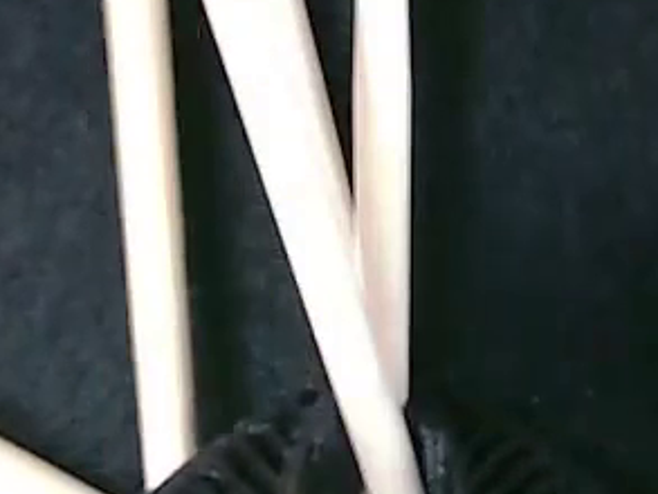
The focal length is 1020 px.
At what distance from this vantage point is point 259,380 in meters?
0.125

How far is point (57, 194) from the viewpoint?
0.122 m

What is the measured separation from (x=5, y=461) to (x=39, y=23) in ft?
0.177

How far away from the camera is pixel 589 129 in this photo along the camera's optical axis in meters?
0.110

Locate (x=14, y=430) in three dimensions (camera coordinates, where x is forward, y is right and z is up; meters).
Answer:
(0.132, -0.039, -0.023)

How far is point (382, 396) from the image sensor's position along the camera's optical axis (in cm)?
11.8

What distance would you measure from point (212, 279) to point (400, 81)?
0.107 ft

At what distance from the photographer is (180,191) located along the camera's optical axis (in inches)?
4.72

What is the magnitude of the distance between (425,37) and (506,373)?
40 mm

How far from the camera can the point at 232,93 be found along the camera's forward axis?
115 mm

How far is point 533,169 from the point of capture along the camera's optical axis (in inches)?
4.44

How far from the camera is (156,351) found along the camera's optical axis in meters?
0.125

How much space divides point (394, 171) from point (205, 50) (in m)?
0.025

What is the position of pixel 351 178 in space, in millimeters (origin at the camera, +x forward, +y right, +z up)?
(118, 3, 8)

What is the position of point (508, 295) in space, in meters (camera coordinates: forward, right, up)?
(0.117, 0.021, -0.006)

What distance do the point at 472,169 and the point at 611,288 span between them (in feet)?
0.070

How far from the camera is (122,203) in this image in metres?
0.121
